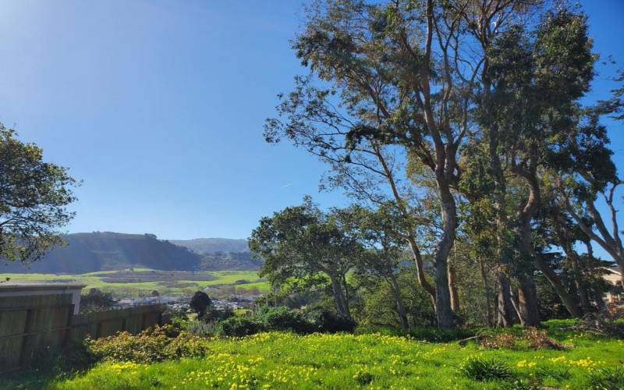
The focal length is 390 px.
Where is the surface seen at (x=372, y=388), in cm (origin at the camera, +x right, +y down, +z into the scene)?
(107, 344, 692)

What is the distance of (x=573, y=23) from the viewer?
16891 millimetres

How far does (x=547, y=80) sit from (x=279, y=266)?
73.6ft

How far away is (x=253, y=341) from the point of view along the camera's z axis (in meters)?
13.9

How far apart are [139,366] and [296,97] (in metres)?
16.3

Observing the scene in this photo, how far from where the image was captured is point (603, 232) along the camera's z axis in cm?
2250

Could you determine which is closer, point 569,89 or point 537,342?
point 537,342

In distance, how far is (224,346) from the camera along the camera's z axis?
41.1 ft

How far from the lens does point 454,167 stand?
21719mm

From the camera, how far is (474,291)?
1276 inches

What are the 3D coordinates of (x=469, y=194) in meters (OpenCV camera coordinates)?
(8.33, -0.02, 20.67)

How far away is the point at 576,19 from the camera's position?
17.3 metres

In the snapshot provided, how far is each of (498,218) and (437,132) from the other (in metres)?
5.18

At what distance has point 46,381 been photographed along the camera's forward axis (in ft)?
25.1

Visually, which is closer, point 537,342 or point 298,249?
point 537,342

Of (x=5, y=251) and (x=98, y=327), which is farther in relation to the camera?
(x=5, y=251)

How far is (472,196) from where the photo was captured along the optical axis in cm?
2059

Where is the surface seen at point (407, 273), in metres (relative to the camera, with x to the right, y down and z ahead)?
(8.63, 7.08, 35.22)

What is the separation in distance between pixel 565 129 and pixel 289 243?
19454mm

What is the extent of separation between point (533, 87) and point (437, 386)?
15477 mm

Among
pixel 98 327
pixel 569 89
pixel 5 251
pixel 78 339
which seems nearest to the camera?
pixel 78 339

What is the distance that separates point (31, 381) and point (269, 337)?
804 cm

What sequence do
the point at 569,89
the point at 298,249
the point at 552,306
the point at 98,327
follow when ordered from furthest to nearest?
the point at 552,306
the point at 298,249
the point at 569,89
the point at 98,327
